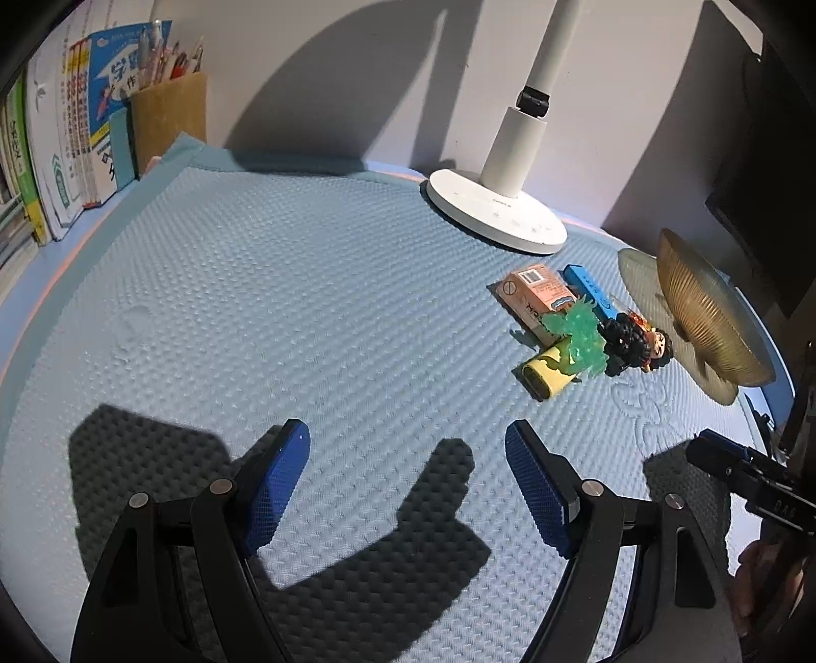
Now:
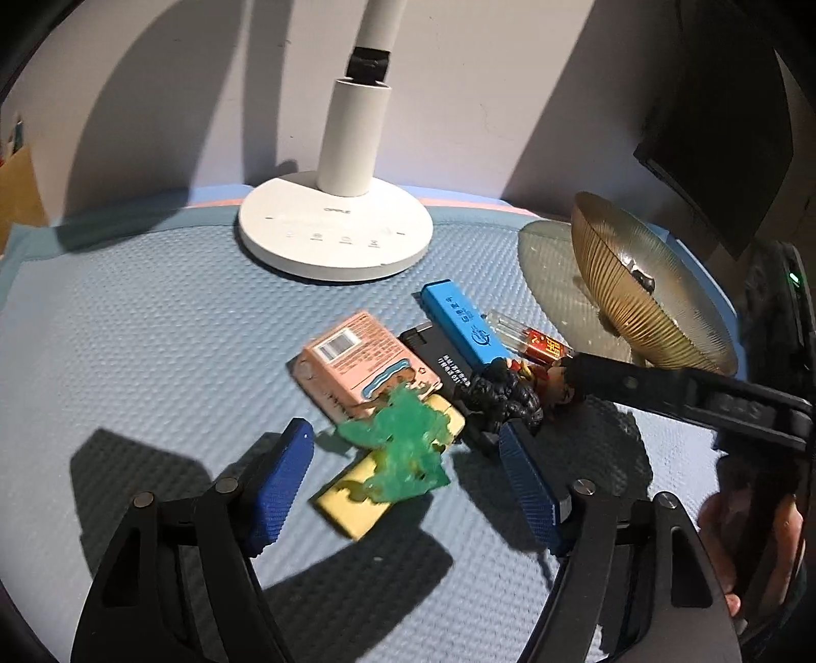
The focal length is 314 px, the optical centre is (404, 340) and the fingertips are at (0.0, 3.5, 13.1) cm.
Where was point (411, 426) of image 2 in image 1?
[587, 324]
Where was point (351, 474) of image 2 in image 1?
[545, 354]
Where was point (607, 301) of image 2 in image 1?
[682, 311]
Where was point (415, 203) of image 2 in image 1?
[551, 213]
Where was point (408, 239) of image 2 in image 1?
[553, 234]
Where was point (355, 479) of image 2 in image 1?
[549, 356]
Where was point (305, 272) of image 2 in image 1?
[491, 235]
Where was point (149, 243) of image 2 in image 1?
[342, 185]
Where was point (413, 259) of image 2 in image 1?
[558, 247]
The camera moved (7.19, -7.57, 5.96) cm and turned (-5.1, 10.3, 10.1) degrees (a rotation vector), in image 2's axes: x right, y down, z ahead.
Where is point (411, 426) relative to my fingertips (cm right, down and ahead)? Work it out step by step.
In image 1: (587, 324)
Lens distortion: noticeable, but triangulation still works here
With the camera's turn undone = (587, 324) rotated by (5.1, -10.3, -10.1) degrees = (512, 273)
Shift in y = 273 - 426 = -153 px
Pixels from centre = 273 - 340 = -67 px
Depth = (focal length · move down - pixels from centre · move ahead) / shift = (314 · (-7.57) - (-67) · 5.96) / (-153) = (-2376.98 - (-399.32)) / (-153) = -1977.66 / (-153) = 12.9 cm
Right of the camera = (x - centre x) · depth / focal length = (411 - 404) · 12.9 / 314 = 0.3 cm
Down from the camera = (y - centre y) · depth / focal length = (426 - 340) · 12.9 / 314 = 3.5 cm
Offset = (right, down, depth) - fingertips = (0.3, 3.5, 12.9) - (0.0, 3.5, 13.1) = (0.3, 0.0, -0.2) cm
Would the fingertips close on that exact spot? yes
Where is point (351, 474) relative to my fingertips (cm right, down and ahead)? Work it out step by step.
In image 1: (545, 354)
Lens distortion: small
With the camera's turn undone = (545, 354) rotated by (5.1, -10.3, -10.1) degrees = (480, 307)
Shift in y = 307 - 474 = -167 px
Pixels from centre = 307 - 340 = -33 px
Depth = (focal length · move down - pixels from centre · move ahead) / shift = (314 · (-7.57) - (-33) · 5.96) / (-167) = (-2376.98 - (-196.68)) / (-167) = -2180.3 / (-167) = 13.1 cm
Right of the camera ≈ -2.4 cm
Down from the camera ≈ 6.0 cm
Offset = (right, down, depth) - fingertips = (-2.4, 6.0, 13.1) - (0.0, 3.5, 13.1) = (-2.4, 2.5, 0.0) cm
Would the fingertips close on that exact spot? no
